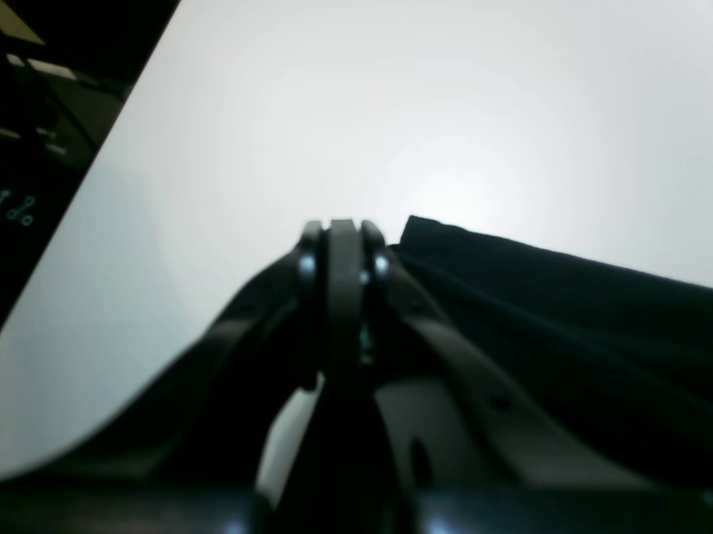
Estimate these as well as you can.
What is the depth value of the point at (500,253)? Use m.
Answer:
I'd estimate 0.219 meters.
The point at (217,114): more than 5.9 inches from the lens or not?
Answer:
Yes.
